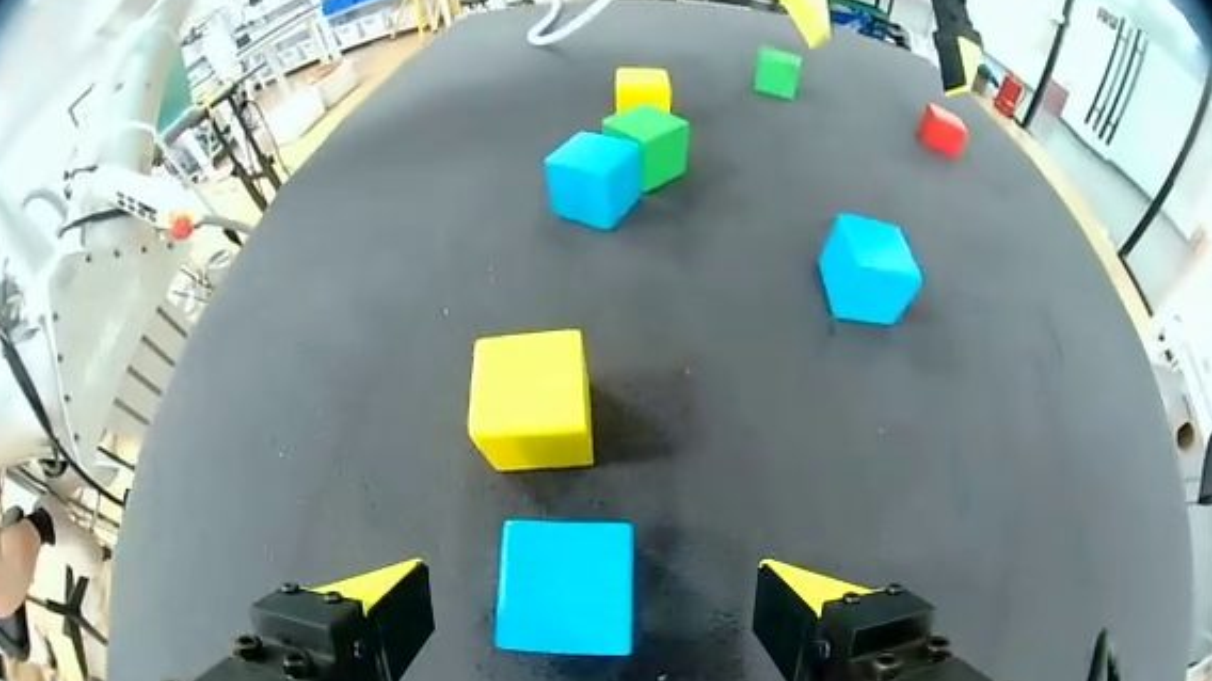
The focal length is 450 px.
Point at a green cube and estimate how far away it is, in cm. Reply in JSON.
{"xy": [664, 135], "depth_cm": 17.4}
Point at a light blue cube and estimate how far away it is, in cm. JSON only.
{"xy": [873, 276], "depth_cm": 13.6}
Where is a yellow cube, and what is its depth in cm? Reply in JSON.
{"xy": [532, 383], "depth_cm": 11.4}
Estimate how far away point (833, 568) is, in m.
0.118
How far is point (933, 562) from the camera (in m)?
0.115
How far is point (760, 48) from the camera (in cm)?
30.9
